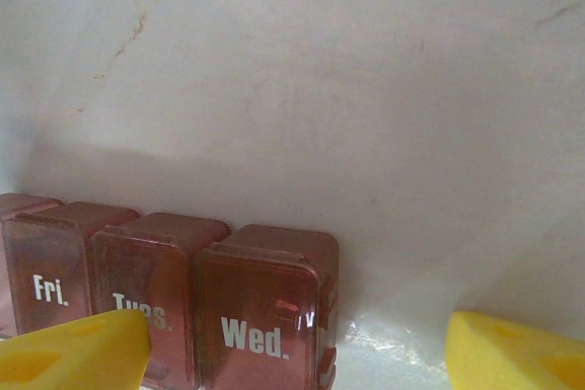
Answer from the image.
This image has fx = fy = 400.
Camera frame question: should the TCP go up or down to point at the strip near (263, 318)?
Aiming the end effector at the strip near (263, 318) requires, in the camera image, a move up.

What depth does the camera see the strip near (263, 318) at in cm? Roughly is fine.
The strip near (263, 318) has a depth from the camera of 8cm.

